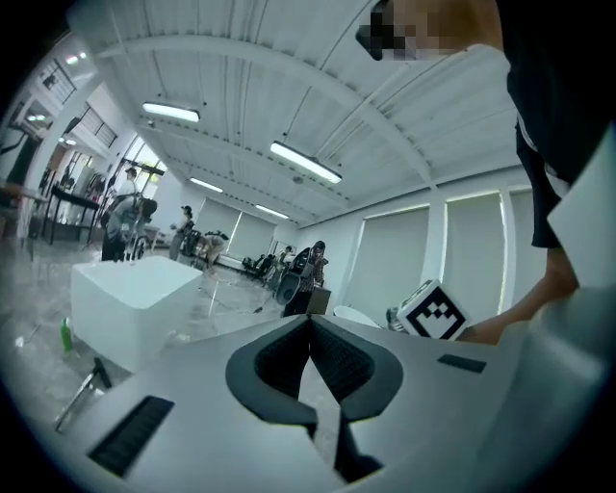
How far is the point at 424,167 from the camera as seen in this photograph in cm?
151.1

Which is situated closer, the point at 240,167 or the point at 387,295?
the point at 387,295

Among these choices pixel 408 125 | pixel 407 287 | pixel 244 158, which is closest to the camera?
pixel 408 125

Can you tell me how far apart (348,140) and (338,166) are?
60.1cm

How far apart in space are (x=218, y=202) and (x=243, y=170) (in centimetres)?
172.6

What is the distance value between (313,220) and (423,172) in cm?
371.6

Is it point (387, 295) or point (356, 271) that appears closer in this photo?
point (387, 295)

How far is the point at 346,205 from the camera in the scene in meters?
3.32

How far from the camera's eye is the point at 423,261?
176.2 centimetres

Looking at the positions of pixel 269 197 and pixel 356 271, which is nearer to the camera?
pixel 356 271

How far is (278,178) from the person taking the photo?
3.23 m

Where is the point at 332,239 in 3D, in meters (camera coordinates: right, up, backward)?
(0.664, 0.167, -3.921)

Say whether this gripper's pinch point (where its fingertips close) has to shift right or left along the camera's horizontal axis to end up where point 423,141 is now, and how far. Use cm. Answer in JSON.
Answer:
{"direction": "right", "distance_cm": 137.9}

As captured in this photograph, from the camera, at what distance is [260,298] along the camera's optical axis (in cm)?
343.4

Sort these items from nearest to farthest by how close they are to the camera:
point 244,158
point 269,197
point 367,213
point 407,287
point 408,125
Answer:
point 408,125 → point 407,287 → point 244,158 → point 367,213 → point 269,197

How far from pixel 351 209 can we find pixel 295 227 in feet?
7.88

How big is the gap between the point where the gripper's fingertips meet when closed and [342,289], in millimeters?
3104

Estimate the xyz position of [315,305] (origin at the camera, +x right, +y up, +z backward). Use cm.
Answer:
(15.4, -132.5, -304.9)

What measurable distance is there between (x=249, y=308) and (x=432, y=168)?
3858mm

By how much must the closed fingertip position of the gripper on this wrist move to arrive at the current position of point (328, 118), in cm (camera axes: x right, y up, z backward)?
(24.6, 162.4, -135.1)

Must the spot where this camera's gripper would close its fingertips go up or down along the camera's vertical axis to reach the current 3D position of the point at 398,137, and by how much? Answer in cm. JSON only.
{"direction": "up", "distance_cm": 130.9}

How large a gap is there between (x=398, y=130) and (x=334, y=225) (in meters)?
2.88

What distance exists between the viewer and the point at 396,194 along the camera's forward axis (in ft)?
7.28

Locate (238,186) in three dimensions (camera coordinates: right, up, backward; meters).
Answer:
(-2.145, 1.817, -4.040)

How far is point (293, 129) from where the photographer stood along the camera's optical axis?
175.9 cm

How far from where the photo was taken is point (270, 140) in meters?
2.07

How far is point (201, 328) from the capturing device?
1.36 meters
